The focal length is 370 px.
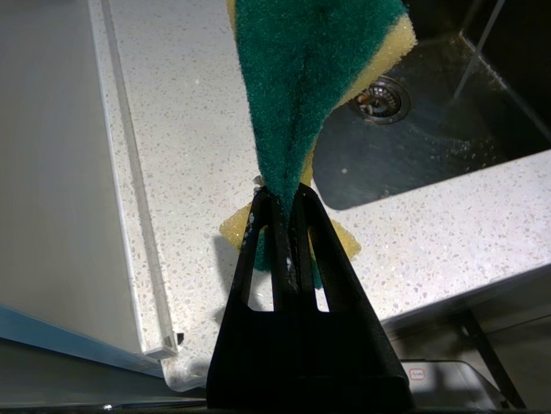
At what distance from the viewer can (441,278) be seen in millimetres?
296

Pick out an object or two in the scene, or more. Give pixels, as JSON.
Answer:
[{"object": "green-and-yellow sponge", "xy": [303, 75]}]

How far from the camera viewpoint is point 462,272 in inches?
11.78

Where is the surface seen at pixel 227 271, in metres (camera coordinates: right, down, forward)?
(-0.041, 0.054, 0.307)

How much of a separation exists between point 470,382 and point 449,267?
670 mm

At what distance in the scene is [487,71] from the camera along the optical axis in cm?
68.6

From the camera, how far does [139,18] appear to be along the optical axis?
46.1 cm

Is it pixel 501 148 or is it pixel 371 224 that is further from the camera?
pixel 501 148

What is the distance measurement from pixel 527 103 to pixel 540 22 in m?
0.121

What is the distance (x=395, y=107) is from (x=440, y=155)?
10.9cm

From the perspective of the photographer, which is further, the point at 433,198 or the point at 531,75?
the point at 531,75

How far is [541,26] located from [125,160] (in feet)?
2.110

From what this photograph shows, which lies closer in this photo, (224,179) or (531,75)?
(224,179)

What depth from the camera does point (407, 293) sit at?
289 millimetres

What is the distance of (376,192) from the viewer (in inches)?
21.63

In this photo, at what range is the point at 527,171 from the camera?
34.5cm

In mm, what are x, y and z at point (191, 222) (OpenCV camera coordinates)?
(-75, 14, 327)

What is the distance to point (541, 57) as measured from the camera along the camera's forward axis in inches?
23.78
